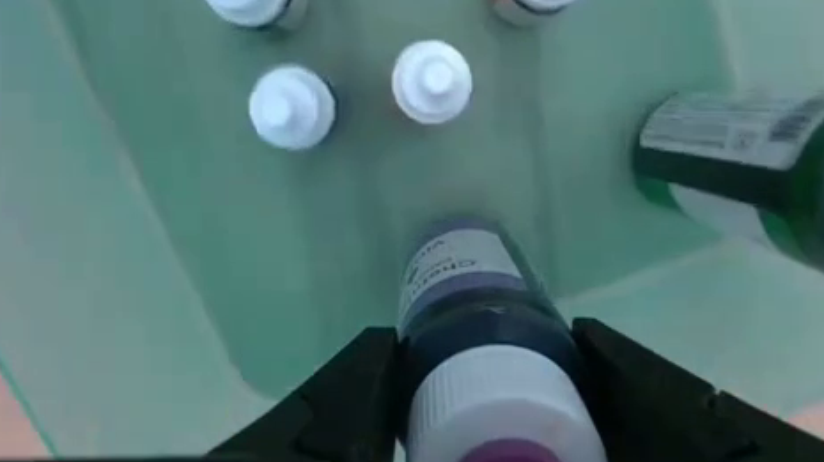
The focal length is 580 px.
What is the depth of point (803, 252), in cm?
10.2
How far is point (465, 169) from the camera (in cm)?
17.0
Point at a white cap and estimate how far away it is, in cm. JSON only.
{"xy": [433, 84], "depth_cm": 13.2}
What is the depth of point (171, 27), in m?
0.15
